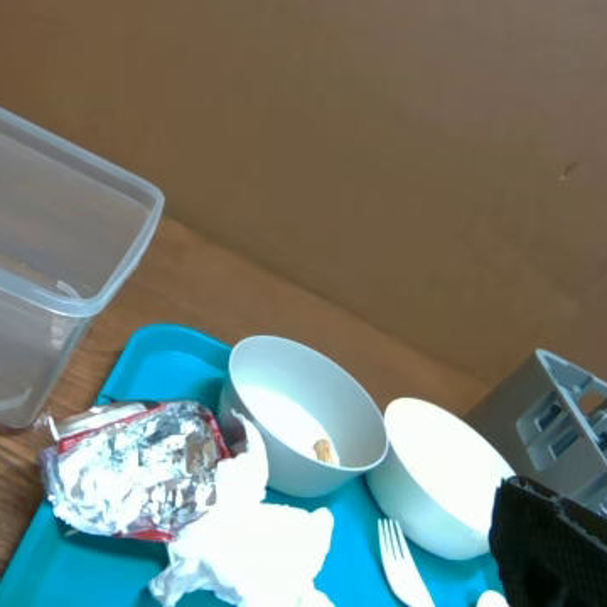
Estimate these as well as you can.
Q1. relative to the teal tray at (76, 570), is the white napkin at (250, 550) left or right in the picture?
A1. right

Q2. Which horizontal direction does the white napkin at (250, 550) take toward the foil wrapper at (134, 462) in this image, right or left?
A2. left

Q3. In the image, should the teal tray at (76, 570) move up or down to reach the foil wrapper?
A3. up

